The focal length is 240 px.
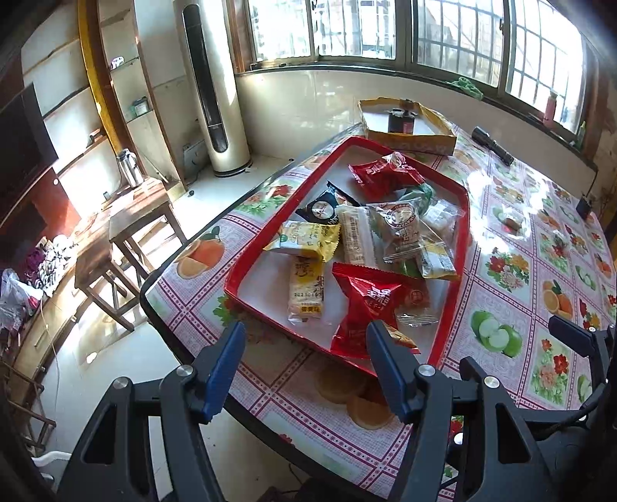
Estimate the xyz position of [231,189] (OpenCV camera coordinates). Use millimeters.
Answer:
(-581, -556, 1726)

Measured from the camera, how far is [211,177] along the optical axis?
1899 millimetres

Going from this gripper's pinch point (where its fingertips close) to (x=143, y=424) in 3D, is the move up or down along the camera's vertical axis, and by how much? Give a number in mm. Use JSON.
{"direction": "down", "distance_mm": 25}

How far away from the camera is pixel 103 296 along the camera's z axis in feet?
3.47

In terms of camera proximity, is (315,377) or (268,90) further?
(268,90)

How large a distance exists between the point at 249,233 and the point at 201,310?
0.10 meters

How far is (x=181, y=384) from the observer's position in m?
0.07

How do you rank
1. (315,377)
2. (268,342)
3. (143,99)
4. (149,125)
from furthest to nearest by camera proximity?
(149,125) → (143,99) → (268,342) → (315,377)

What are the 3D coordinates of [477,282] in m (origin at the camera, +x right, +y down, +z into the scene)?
(0.218, 0.027, 0.245)

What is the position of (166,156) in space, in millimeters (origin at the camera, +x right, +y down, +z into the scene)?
(-1137, -849, 1559)

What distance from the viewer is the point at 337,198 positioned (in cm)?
26.7

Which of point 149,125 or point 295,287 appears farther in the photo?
point 149,125

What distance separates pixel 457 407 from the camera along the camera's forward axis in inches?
2.41

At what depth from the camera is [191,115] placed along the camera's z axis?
5.285 ft

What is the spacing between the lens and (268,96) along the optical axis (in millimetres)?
1517

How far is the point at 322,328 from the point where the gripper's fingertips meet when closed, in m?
0.08

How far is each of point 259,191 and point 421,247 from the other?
0.763 ft

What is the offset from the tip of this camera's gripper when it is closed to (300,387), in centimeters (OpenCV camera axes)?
(-0.4, 7.5, 5.7)

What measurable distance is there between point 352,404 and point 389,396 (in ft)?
0.40

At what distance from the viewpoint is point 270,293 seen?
0.22 meters

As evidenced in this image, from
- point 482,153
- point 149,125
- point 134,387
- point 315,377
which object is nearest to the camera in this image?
point 134,387

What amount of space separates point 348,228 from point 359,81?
1.39m

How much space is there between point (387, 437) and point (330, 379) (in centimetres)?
7.6

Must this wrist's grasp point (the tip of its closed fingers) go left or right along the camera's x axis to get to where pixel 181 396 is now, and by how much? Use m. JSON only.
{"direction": "left", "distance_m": 0.040}

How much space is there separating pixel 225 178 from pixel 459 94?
182.7 centimetres

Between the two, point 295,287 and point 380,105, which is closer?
point 295,287

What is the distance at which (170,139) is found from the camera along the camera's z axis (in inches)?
60.39
